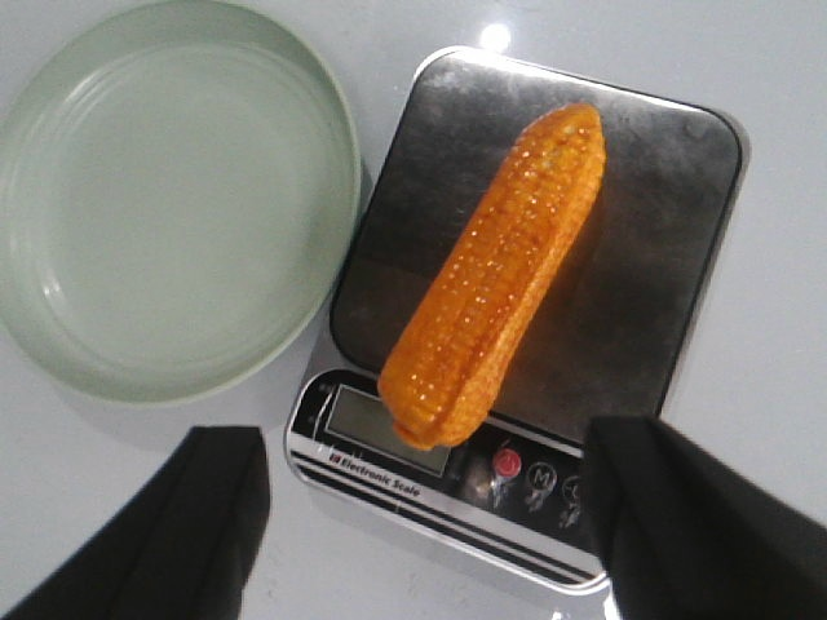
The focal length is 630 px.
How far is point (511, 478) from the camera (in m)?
0.260
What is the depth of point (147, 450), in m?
0.310
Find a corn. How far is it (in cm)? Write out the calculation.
Location: (498, 291)
Endpoints: (405, 442), (597, 114)
Apparent size = sqrt((597 - 405)^2 + (442 - 114)^2) = 380 px
Actual size: about 13.5 cm
Distance = focal length * actual size / apparent size = 630 * 13.5 / 380 = 22.4 cm
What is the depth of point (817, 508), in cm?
26.0
